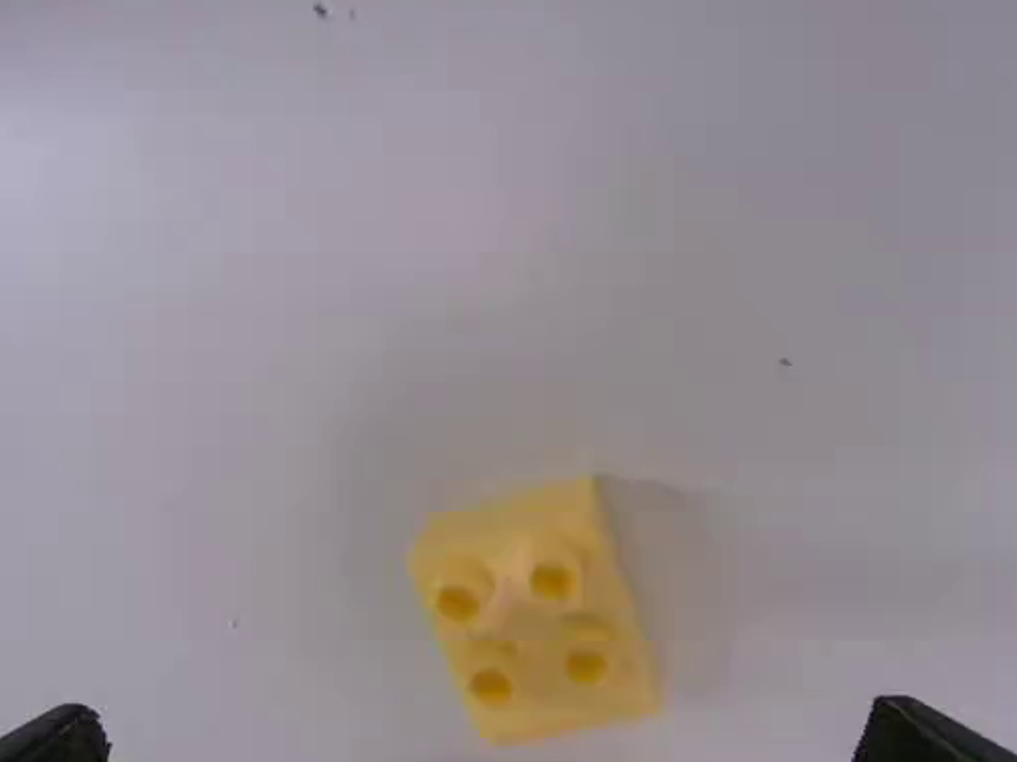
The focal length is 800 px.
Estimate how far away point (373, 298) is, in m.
0.139
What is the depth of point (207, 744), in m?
0.178
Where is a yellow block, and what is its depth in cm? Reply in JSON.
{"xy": [516, 577], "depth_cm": 12.9}
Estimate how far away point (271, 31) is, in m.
0.127
